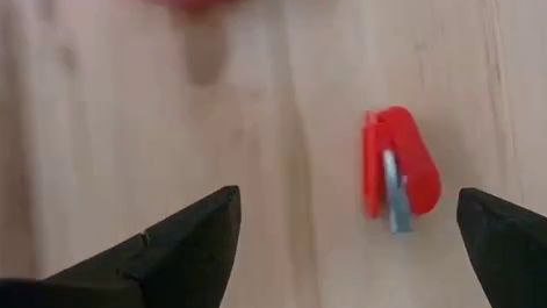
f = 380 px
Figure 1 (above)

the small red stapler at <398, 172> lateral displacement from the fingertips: right 1.7 cm
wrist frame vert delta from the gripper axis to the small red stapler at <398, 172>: up 0.4 cm
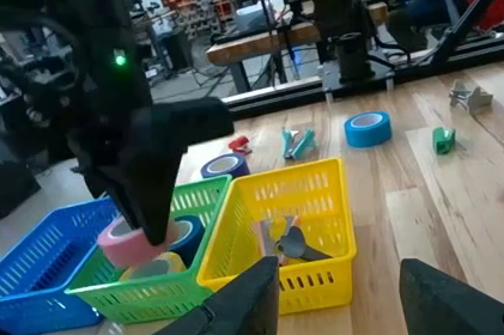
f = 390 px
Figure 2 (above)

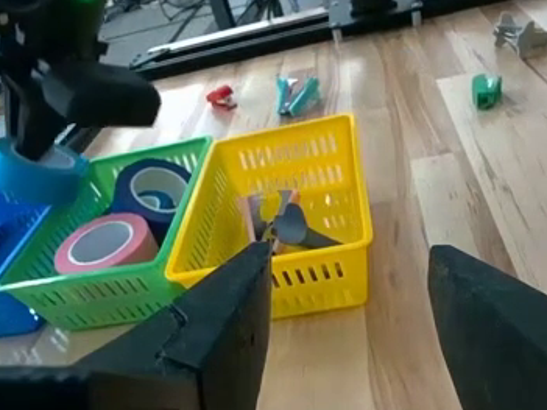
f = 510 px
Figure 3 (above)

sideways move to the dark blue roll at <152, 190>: left 13.1 cm
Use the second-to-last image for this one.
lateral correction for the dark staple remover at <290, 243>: left 2.4 cm
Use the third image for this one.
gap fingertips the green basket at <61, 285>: 24.4 cm
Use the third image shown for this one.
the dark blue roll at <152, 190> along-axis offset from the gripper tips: 26.7 cm
